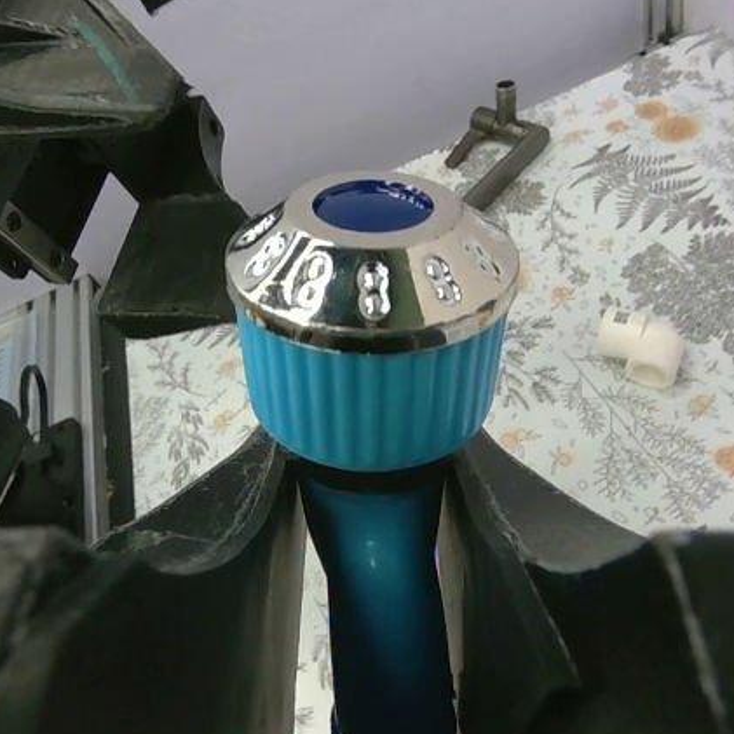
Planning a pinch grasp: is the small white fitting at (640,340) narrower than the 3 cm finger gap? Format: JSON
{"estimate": false}
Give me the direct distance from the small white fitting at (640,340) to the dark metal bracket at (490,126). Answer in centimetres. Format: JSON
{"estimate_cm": 31.8}
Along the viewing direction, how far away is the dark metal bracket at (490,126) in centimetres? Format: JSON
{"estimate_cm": 69.9}
